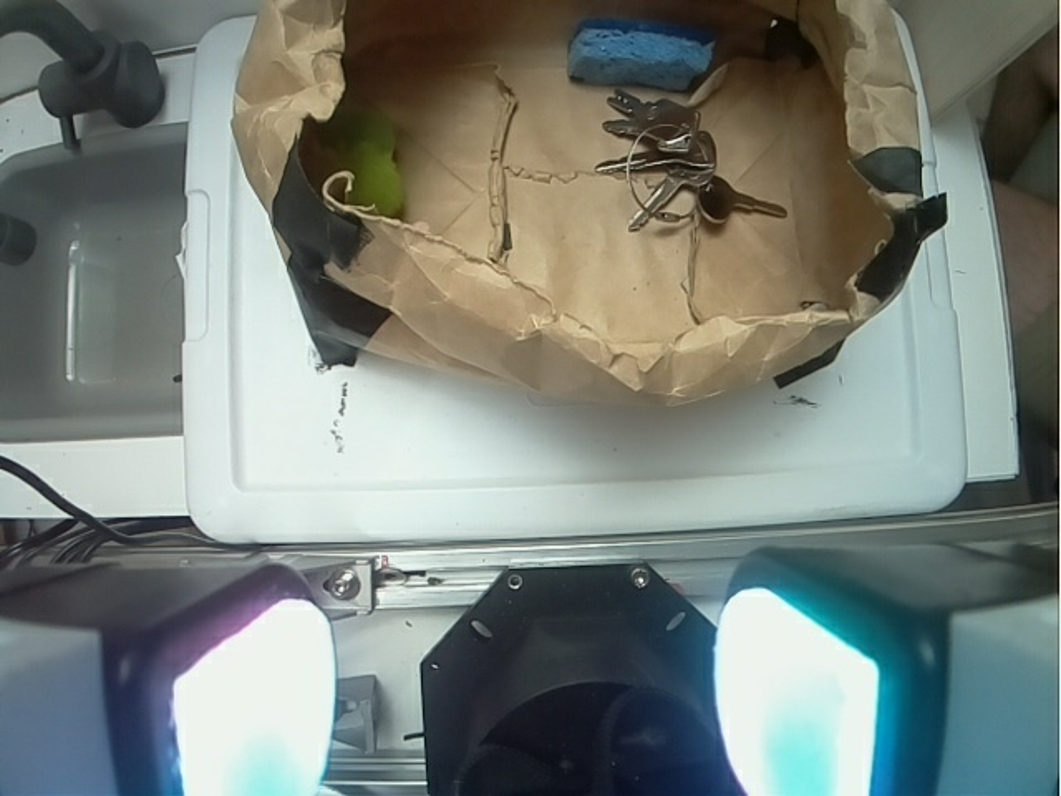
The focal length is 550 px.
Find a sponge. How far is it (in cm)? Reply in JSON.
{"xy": [644, 50], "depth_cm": 26.7}
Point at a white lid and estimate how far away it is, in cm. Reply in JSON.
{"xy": [566, 448], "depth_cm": 27.8}
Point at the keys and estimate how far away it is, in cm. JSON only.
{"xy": [667, 156], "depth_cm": 28.6}
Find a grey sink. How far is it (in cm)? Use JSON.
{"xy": [82, 282], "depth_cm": 30.6}
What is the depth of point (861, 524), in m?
0.27
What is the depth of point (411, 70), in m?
0.29
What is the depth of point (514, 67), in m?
0.29
